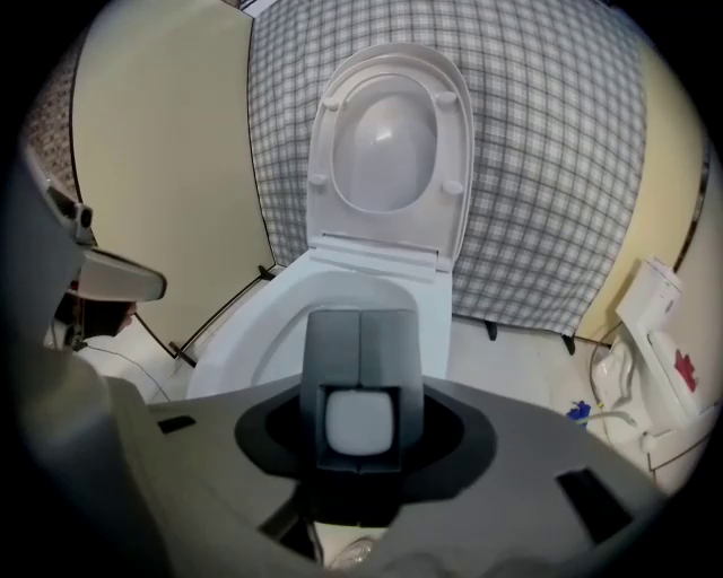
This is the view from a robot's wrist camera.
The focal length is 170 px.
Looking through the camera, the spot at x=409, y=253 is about 0.378 metres away.
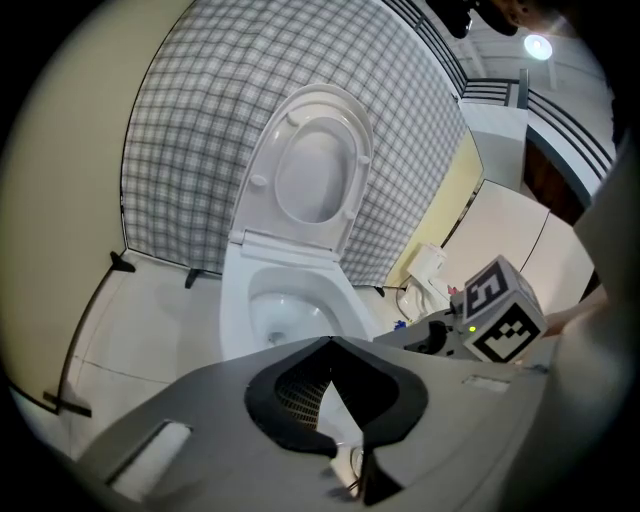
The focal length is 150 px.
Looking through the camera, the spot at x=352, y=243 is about 0.963 metres away.
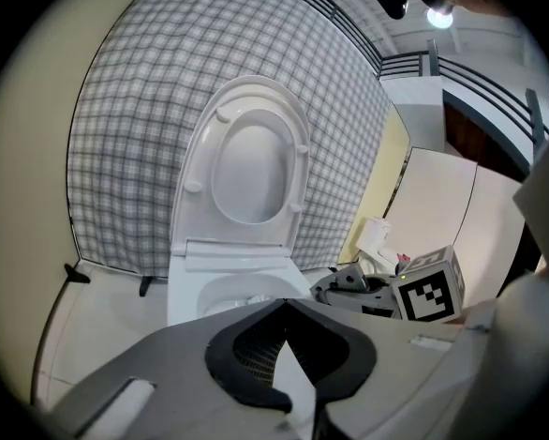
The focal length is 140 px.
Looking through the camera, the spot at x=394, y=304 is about 0.127 metres away.
